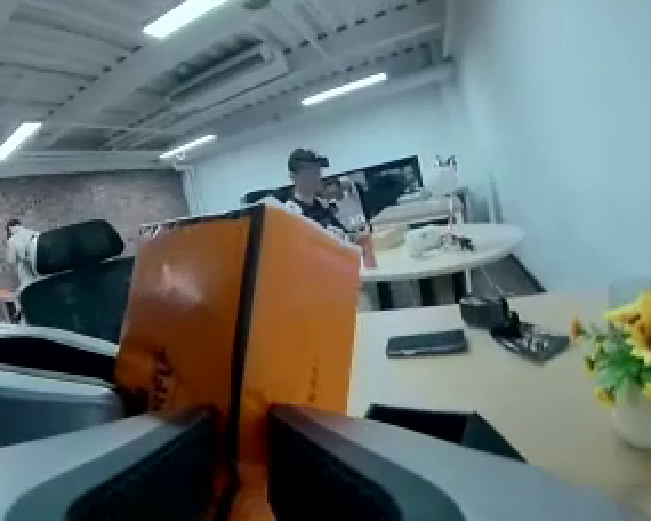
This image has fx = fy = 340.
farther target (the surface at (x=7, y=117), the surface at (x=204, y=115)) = The surface at (x=204, y=115)
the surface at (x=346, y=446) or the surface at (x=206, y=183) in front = The surface at (x=346, y=446)
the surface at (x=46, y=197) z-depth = 379 cm
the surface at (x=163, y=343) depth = 11 cm
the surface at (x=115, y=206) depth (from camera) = 471 cm
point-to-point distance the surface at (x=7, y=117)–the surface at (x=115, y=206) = 221 cm
